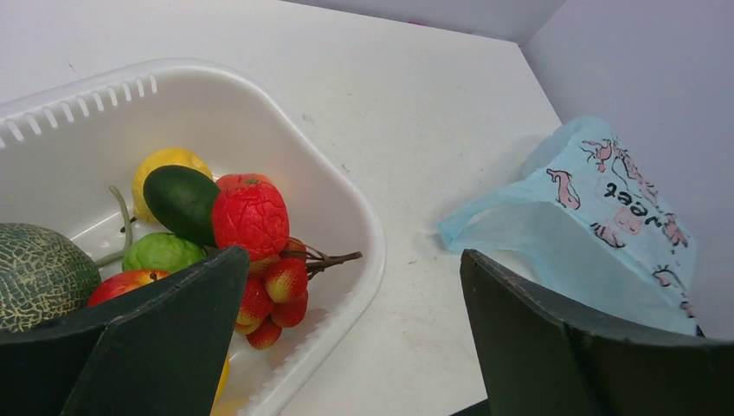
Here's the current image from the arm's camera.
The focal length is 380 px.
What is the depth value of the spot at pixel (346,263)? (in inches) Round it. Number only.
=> 14
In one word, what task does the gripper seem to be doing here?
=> Picking
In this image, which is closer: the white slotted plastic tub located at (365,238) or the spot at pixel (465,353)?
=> white slotted plastic tub located at (365,238)
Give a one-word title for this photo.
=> Produce
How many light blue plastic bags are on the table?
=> There is one light blue plastic bag.
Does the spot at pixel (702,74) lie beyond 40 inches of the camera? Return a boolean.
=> False
